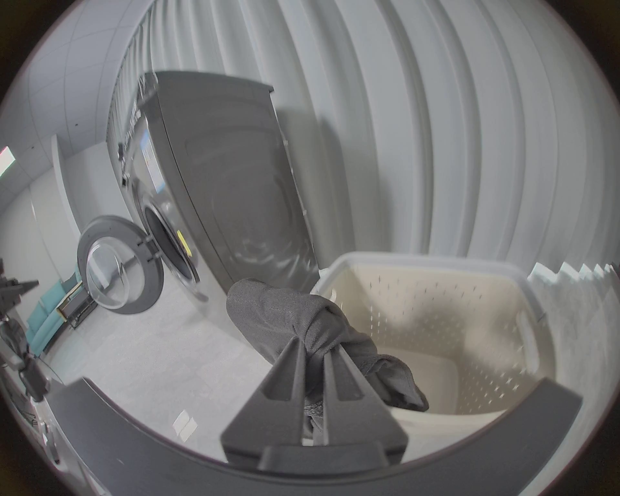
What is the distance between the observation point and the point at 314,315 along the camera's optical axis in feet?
0.265

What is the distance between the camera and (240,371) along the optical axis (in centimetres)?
50.7

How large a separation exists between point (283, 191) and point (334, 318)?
1.592ft

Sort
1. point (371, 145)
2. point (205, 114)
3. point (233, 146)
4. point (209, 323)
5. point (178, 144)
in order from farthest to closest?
point (209, 323) > point (371, 145) > point (233, 146) > point (205, 114) > point (178, 144)

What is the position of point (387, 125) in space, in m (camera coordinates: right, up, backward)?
(0.272, 0.435, -0.483)

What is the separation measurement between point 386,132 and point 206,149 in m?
0.579

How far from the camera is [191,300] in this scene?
2.279 feet

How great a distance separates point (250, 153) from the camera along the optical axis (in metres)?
0.383

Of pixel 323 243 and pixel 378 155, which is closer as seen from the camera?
pixel 378 155

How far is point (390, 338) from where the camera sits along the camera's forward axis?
1.354ft

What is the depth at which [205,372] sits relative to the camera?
1.671ft

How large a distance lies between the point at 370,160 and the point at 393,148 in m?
0.098

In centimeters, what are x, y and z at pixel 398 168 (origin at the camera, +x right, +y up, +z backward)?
(32.2, 28.9, -54.1)

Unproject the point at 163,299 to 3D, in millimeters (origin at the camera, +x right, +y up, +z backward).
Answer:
(-1190, -420, -1047)

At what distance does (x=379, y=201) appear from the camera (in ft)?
2.165

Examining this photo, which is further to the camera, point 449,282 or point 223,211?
point 223,211

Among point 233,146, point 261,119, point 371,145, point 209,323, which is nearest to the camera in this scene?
point 233,146

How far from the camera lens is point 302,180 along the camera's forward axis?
0.675 m

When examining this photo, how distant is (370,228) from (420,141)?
1.289ft

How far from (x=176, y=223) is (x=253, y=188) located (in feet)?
0.663

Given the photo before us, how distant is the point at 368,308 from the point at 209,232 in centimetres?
39.7

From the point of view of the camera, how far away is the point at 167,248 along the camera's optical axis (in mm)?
550

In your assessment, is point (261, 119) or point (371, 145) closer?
point (261, 119)
